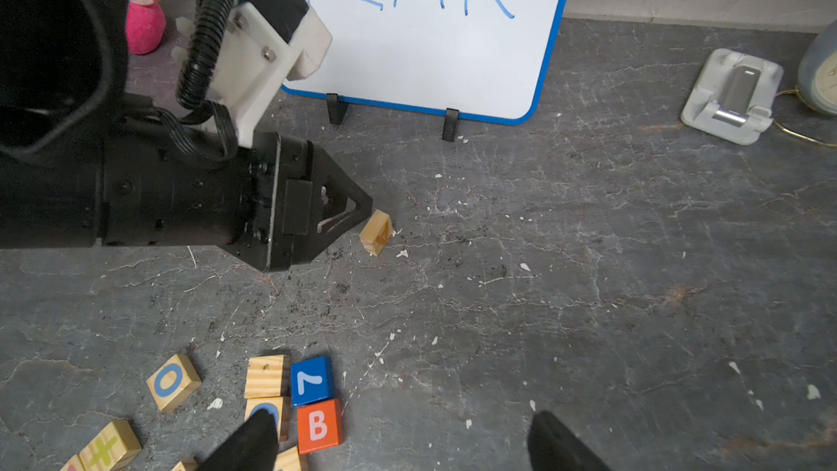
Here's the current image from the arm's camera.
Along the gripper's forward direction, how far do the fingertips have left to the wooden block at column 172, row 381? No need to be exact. 120 millimetres
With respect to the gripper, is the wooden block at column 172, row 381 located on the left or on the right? left
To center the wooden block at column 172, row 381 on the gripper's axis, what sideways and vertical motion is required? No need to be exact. 195 millimetres to the left; 122 millimetres down
